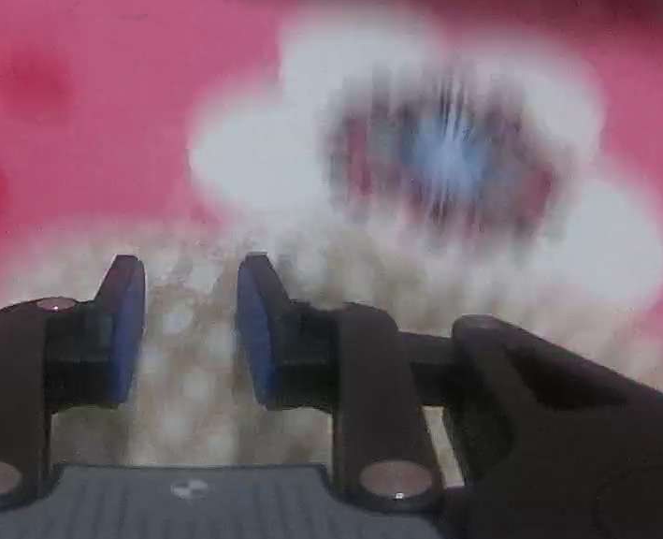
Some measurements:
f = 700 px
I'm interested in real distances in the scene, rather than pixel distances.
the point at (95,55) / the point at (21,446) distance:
35.8 centimetres
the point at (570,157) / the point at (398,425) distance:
31.3 centimetres
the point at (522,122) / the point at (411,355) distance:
30.6 centimetres
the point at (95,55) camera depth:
37.5 centimetres
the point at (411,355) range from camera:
9.4 centimetres
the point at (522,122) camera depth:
37.0 centimetres
